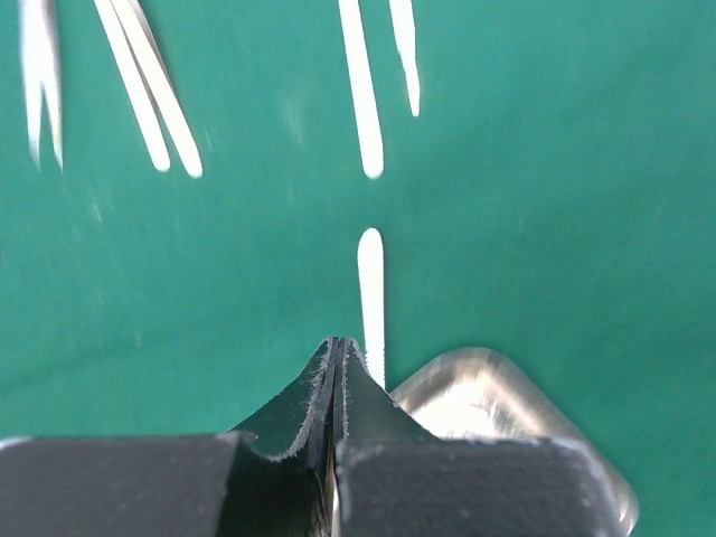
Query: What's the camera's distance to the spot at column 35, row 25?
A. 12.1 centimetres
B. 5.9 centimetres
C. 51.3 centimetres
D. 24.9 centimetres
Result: D
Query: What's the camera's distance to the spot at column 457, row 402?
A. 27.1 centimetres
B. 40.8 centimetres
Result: A
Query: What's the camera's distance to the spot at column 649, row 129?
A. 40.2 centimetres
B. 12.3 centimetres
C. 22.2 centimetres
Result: C
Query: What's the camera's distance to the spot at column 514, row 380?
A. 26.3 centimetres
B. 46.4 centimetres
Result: A
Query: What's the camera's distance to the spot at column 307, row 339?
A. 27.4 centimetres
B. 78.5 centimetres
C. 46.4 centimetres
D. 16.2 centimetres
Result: A
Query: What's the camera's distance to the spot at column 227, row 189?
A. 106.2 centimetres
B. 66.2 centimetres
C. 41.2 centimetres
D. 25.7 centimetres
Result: D
